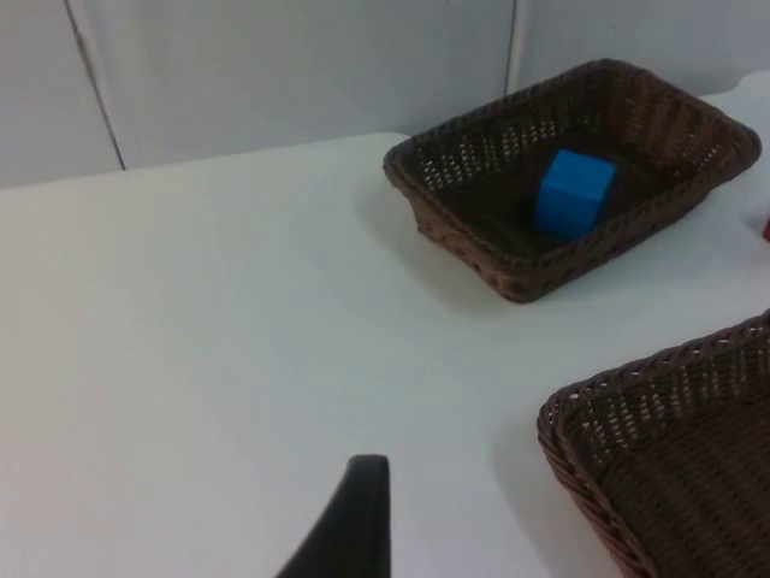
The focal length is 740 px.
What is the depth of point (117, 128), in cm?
69.9
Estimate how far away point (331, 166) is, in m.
0.738
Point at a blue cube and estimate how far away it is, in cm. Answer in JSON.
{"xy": [574, 194], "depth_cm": 59.1}
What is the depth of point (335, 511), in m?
0.093
